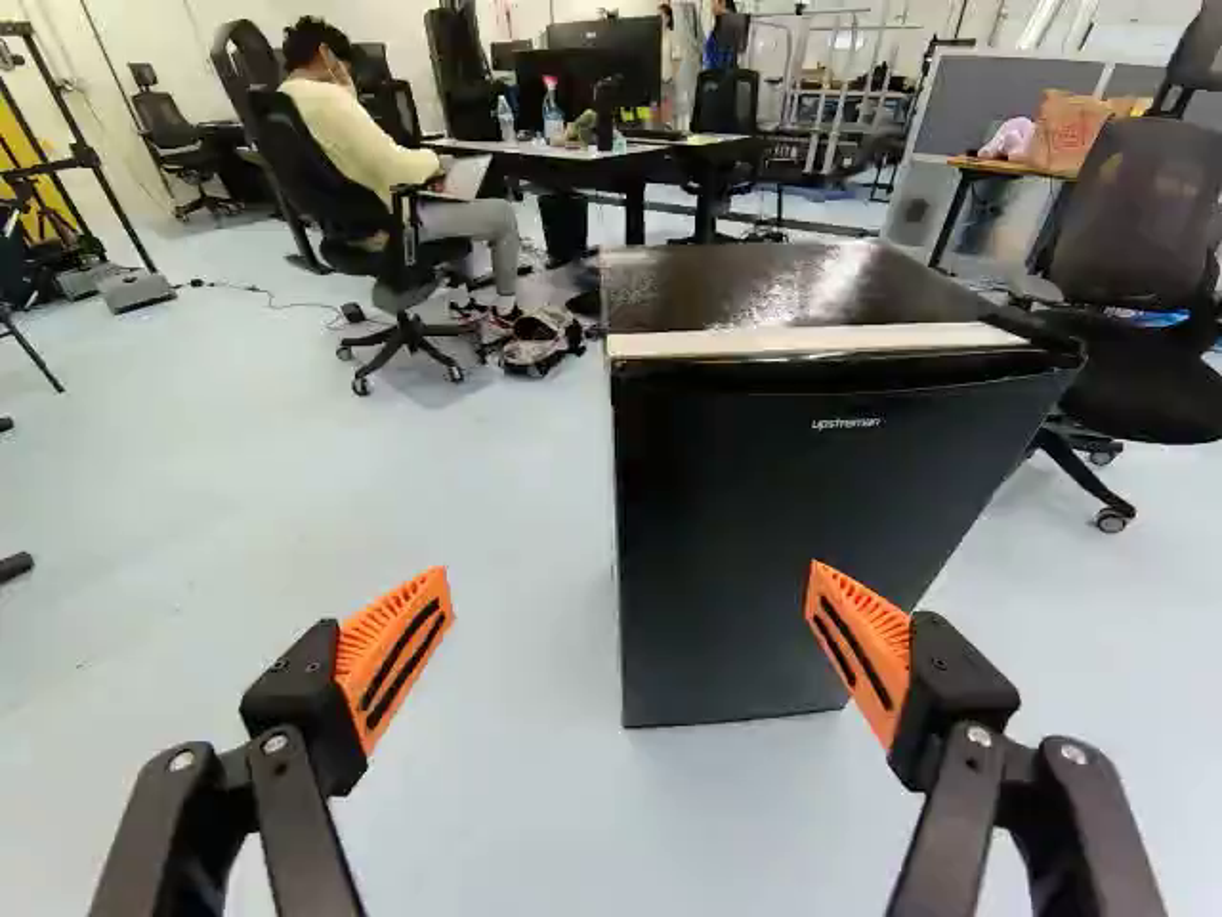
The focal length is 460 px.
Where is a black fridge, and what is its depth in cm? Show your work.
Pixel: (812, 516)
Edges: (614, 488), (1014, 469)
Size in pixels = √((1014 - 614)² + (488 - 469)²) = 400 px
Physical size ≈ 46.5 cm
Distance from the camera = focal length × physical size / size in pixels = 460 × 46.5 / 400 = 53.5 cm
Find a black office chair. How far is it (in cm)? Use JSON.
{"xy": [1142, 220], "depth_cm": 113.0}
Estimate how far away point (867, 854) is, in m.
0.77
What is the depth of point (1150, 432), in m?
1.07
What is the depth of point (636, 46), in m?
1.90
